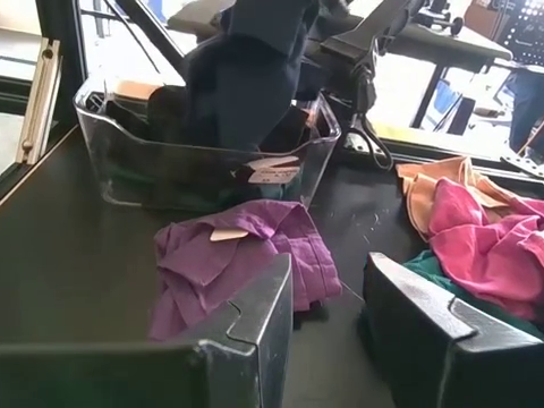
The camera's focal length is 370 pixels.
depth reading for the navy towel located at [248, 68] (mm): 321
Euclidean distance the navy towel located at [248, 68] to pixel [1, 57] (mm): 3112
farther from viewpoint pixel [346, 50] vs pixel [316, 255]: pixel [346, 50]
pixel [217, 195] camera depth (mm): 381
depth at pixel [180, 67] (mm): 471
